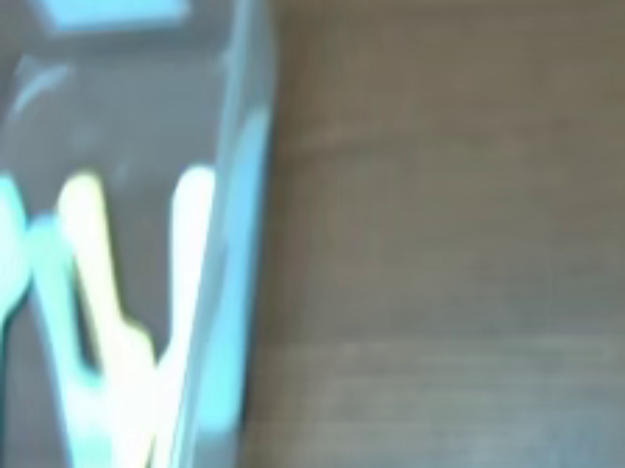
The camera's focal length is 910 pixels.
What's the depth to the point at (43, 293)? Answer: Somewhere near 18.2 inches.
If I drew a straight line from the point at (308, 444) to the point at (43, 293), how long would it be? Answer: 6.1 inches
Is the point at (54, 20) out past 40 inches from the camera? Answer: no
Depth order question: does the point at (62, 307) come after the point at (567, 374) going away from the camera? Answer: yes
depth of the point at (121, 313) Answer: Roughly 17.7 inches from the viewpoint.
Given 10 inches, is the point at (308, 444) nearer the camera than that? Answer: no
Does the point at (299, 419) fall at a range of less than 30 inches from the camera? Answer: yes
